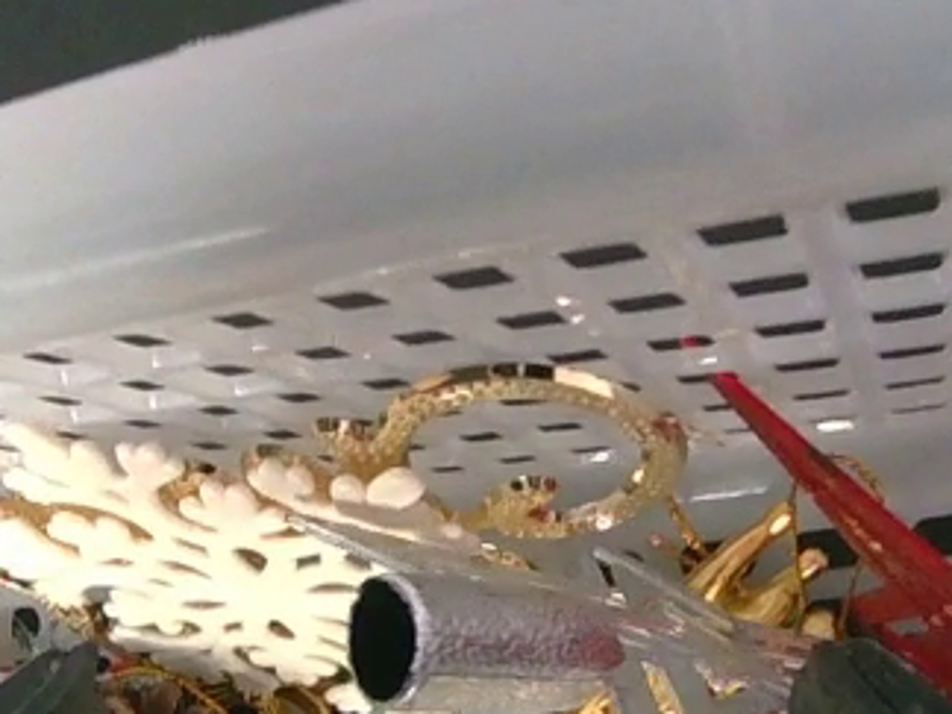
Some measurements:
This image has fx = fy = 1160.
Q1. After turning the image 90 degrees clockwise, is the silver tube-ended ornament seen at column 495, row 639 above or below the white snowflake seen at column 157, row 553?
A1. Below

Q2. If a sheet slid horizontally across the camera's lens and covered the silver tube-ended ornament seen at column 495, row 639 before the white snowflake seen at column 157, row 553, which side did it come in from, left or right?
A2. Right

